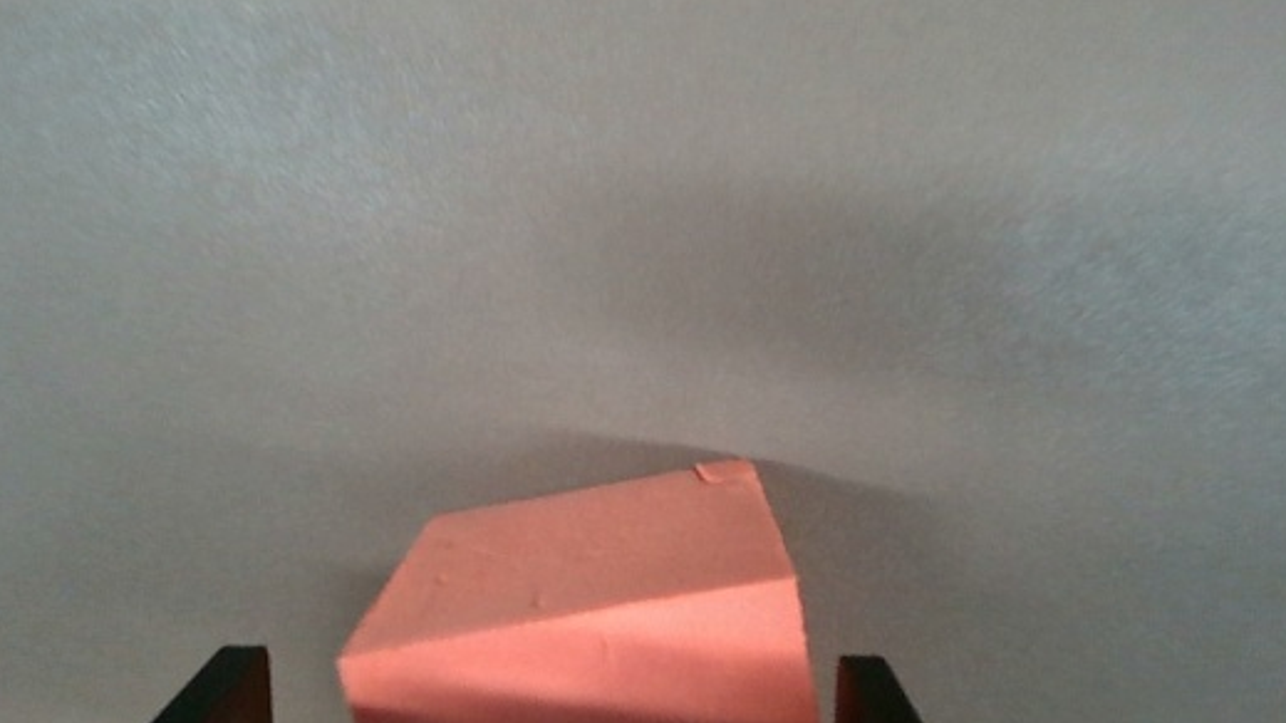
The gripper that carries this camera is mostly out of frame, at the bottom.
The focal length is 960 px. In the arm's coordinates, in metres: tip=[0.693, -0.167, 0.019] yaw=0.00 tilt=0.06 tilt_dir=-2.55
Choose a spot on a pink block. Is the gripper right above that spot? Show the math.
Pink block: at (576, 672)
Where the gripper would land: (554, 705)
Offset right in the picture ≈ 0.008 m
Offset up in the picture ≈ 0.023 m
Picture right, in the arm's axes = (cos(yaw), sin(yaw)) = (cos(0.00), sin(0.00)) = (1.000, 0.000)
Picture up, in the arm's axes = (-sin(yaw), cos(yaw)) = (0.000, 1.000)
Move = offset right × picture right + offset up × picture up = 0.008 × (1.000, 0.000) + 0.023 × (0.000, 1.000) = (0.008, 0.023) m
New position = tip + move = (0.693, -0.167) + (0.008, 0.023) = (0.701, -0.144) m
Length of the move = √(0.008² + 0.023²) = 0.024 m
Lined up (within 0.02 m)? 0.024 ≥ 0.02, so no
